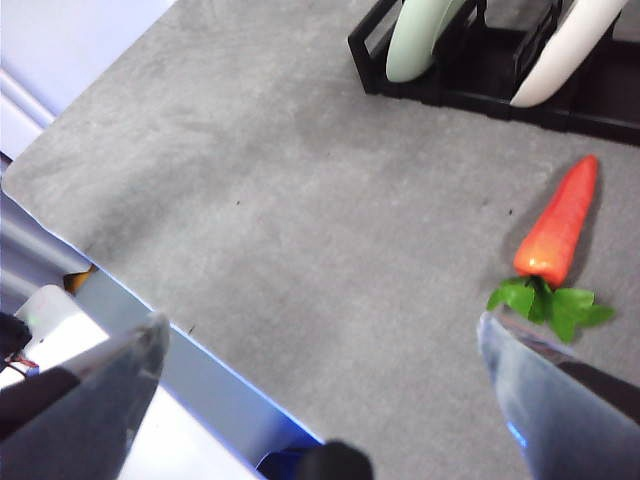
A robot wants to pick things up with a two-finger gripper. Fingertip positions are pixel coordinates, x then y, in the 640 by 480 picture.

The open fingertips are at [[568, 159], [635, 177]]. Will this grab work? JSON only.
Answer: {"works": false, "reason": "off_balance"}

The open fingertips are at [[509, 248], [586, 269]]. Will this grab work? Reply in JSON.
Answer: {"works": true}

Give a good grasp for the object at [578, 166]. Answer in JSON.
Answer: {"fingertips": [[525, 224], [593, 250]]}

